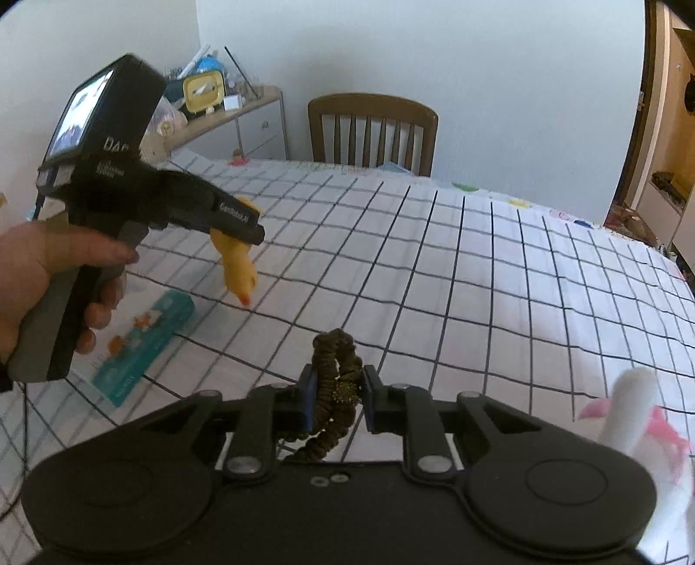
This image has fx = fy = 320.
the spot at (x=183, y=276) z distance from camera:
31.1 centimetres
depth to the spot at (x=409, y=85):
88.7 centimetres
the spot at (x=478, y=257)-the spot at (x=203, y=76) closer to camera:
the spot at (x=478, y=257)
estimated depth of the spot at (x=570, y=137):
79.8 centimetres
the spot at (x=369, y=504) depth:
4.7 centimetres
real distance the spot at (x=203, y=76) to the spot at (x=183, y=276):
87.6 centimetres
the spot at (x=134, y=160) camera depth:
13.3 centimetres
